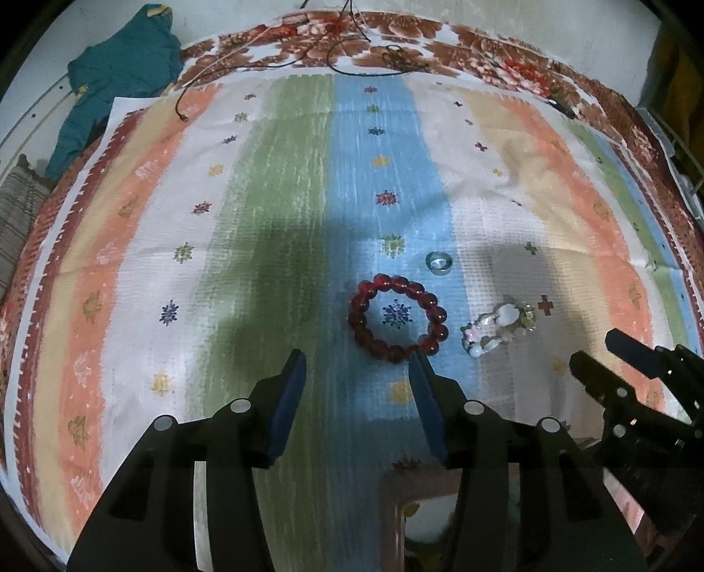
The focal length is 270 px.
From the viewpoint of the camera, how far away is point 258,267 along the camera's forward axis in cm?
20.9

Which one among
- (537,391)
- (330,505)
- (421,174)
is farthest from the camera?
(421,174)

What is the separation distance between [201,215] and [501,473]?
0.290 meters

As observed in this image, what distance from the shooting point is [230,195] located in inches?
9.57

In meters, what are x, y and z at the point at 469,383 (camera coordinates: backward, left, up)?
(-0.179, -0.083, -0.068)

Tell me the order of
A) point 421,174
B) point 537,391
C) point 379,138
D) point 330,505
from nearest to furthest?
point 330,505, point 537,391, point 421,174, point 379,138

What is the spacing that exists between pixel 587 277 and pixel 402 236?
215 mm

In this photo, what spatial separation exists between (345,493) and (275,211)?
0.237 m

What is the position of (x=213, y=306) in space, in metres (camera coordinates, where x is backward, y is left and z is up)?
(-0.192, 0.113, -0.013)

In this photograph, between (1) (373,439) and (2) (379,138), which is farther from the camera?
(2) (379,138)

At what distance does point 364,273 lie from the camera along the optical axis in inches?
8.34

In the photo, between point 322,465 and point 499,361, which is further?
point 499,361

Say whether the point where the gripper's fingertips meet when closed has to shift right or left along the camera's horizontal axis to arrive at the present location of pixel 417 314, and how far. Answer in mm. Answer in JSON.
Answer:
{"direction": "right", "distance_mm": 46}

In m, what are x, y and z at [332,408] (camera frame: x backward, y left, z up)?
(-0.169, 0.016, -0.079)

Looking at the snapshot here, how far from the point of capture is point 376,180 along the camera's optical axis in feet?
0.837

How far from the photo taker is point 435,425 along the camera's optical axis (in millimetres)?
79

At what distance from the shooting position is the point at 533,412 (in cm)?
16.6

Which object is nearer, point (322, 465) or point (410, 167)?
point (322, 465)

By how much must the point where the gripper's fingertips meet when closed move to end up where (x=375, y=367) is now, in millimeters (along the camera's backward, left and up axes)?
(-53, -14, -19)

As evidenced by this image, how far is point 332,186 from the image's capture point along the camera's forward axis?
25.0cm

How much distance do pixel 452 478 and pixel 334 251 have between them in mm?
199

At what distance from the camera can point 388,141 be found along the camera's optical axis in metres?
0.283

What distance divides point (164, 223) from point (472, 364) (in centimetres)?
31.9

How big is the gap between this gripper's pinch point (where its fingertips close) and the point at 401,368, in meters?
0.065

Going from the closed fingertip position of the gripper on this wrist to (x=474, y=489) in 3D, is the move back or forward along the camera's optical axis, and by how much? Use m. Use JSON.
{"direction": "back", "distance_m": 0.084}

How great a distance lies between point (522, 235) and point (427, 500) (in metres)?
0.248

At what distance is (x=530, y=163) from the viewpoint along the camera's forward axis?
0.285m
